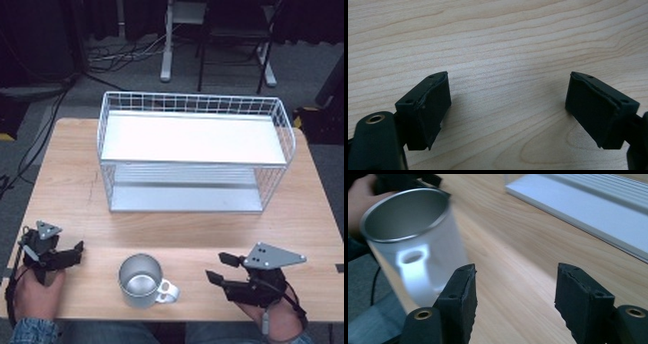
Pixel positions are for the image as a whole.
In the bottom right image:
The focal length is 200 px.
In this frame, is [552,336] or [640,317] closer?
[640,317]

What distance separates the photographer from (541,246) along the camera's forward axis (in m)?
0.278

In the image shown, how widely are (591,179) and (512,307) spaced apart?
11.15 inches

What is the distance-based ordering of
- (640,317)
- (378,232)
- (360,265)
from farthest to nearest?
(360,265) → (378,232) → (640,317)

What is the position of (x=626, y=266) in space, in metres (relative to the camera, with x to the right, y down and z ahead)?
(0.161, 0.010, 0.240)

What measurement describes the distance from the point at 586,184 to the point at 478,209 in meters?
0.198

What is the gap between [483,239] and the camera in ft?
0.994

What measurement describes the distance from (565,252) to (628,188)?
17.5 cm

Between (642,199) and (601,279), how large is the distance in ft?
0.555

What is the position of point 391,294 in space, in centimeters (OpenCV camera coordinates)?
(-21.3, 7.1, 38.7)

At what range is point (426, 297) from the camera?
16.2 cm

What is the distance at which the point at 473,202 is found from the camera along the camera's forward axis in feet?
1.234

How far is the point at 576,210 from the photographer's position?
30.1 centimetres

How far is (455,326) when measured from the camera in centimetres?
7.1

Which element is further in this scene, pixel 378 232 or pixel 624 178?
pixel 624 178

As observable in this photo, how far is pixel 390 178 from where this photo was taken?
1.026 feet

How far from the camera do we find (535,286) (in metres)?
0.236
